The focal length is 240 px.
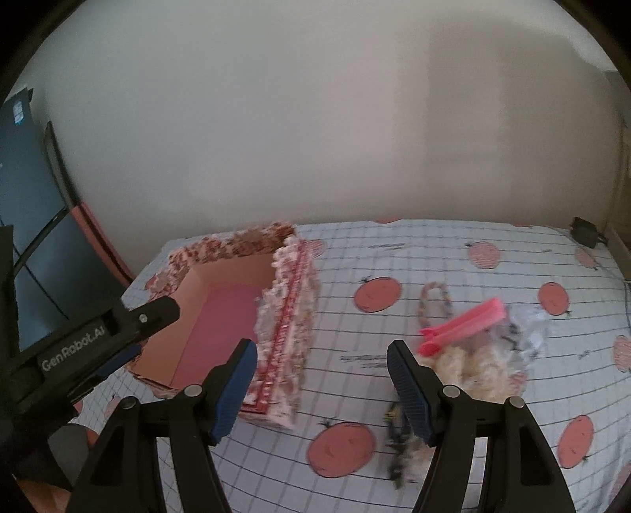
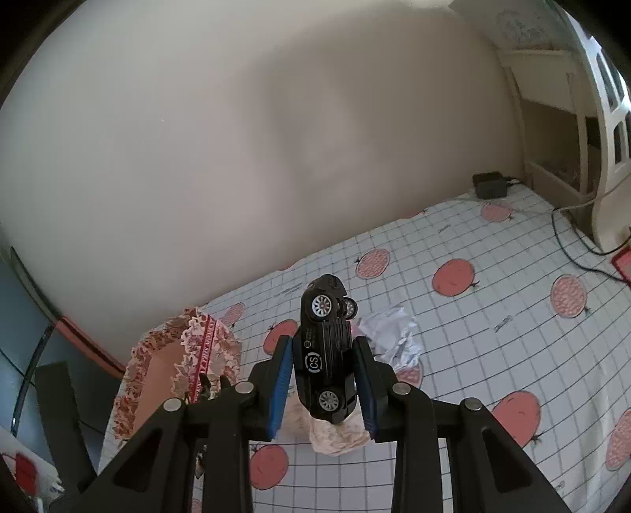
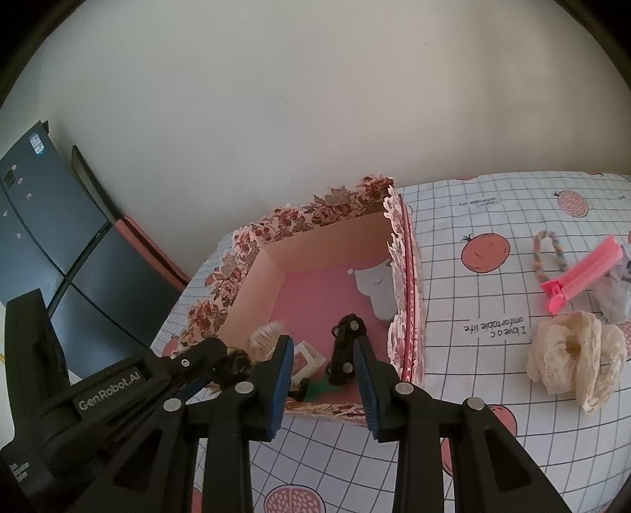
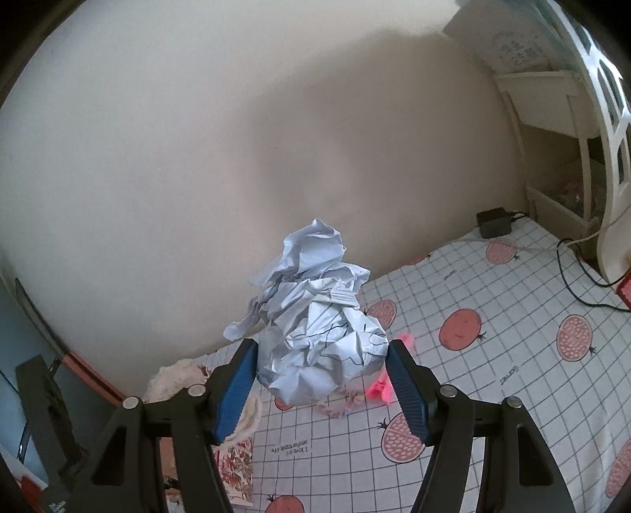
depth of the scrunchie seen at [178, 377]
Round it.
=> Close to 18 centimeters.
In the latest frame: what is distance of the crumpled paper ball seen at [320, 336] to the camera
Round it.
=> Roughly 9 centimeters from the viewpoint.
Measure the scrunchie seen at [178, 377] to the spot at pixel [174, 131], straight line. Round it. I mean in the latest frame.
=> Roughly 46 centimeters in a straight line.
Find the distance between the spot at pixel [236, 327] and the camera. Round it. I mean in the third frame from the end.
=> Approximately 48 centimeters.
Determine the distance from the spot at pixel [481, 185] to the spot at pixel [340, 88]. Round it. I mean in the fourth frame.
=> roughly 36 centimeters
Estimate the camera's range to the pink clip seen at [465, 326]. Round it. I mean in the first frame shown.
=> I'd say 21 centimeters.
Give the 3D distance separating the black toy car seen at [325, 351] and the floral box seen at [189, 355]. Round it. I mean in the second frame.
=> They're about 29 centimeters apart.
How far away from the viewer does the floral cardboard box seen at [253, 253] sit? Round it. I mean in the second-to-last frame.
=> I'd estimate 35 centimeters.
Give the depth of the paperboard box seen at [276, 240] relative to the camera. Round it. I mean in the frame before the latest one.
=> Somewhere near 36 centimeters.
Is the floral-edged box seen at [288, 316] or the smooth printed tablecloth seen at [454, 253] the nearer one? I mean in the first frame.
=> The nearer one is the floral-edged box.
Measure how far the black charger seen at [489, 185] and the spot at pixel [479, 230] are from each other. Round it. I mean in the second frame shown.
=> roughly 11 centimeters
